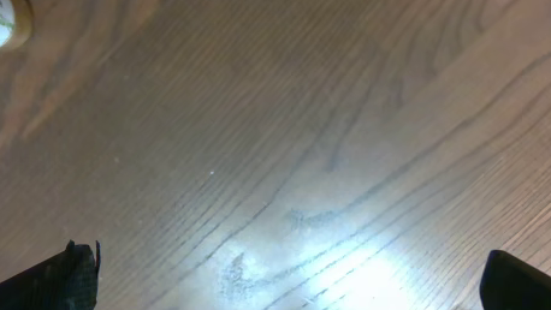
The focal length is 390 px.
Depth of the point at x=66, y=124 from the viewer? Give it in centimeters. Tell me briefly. The estimated depth of the point at x=66, y=124 from the camera is 28.9 centimeters.
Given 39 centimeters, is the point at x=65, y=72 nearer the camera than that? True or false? True.
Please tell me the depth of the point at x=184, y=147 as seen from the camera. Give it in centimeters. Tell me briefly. From the viewpoint of this photo, the point at x=184, y=147 is 30.2 centimeters away.
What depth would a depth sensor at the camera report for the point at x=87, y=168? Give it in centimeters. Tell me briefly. The point at x=87, y=168 is at a depth of 29.9 centimeters.
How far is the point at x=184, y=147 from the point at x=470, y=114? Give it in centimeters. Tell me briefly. The point at x=184, y=147 and the point at x=470, y=114 sit about 23.4 centimeters from each other.
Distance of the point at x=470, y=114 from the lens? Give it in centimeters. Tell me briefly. From the lens, the point at x=470, y=114 is about 31.8 centimeters away.
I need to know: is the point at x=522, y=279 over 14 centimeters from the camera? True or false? False.
